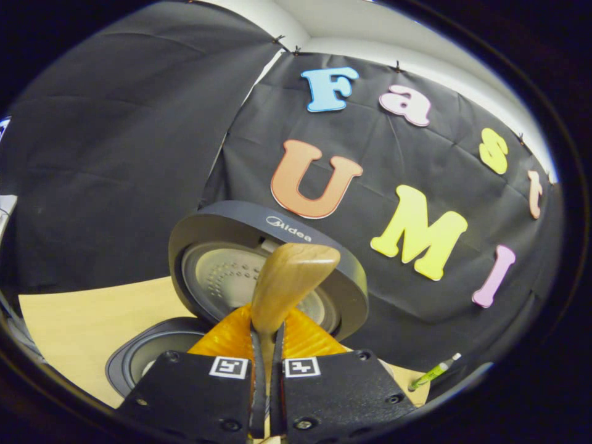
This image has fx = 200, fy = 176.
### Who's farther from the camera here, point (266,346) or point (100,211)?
Point (100,211), by depth.

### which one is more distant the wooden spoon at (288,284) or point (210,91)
Point (210,91), by depth.

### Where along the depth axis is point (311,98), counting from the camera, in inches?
About 27.3 inches.

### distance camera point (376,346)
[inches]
24.8 inches from the camera.

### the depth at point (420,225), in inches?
I'd estimate 25.5 inches.

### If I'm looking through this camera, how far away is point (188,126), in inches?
Estimated at 26.0 inches.

